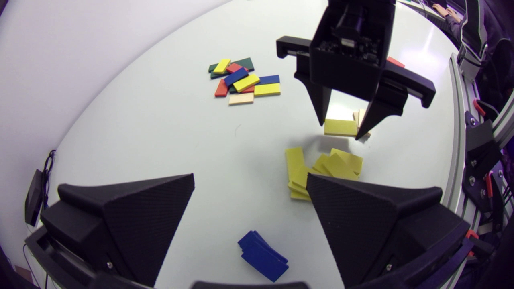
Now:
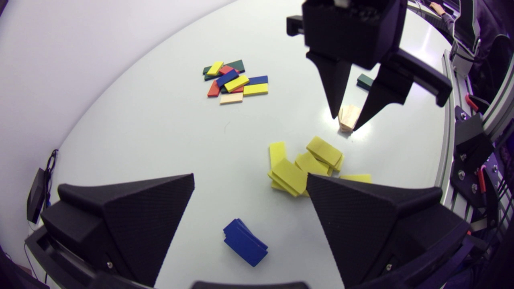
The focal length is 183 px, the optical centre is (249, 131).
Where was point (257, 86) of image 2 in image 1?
[268, 86]
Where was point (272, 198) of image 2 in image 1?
[289, 208]
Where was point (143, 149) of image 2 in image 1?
[145, 152]
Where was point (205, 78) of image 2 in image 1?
[212, 77]
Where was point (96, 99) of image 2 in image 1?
[95, 97]
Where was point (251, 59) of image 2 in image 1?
[260, 57]
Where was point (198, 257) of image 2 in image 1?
[210, 271]
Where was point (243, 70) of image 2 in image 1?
[252, 69]
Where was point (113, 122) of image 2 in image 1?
[112, 122]
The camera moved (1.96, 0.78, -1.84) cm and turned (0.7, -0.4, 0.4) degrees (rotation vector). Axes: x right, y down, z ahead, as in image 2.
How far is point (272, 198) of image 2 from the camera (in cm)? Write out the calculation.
Same point in image 1: (289, 208)
Lens distortion: too large to triangulate
Estimated depth ~ 20.4 cm
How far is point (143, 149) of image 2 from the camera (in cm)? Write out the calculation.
Same point in image 1: (145, 152)
Lens distortion: too large to triangulate
Estimated depth ~ 29.8 cm
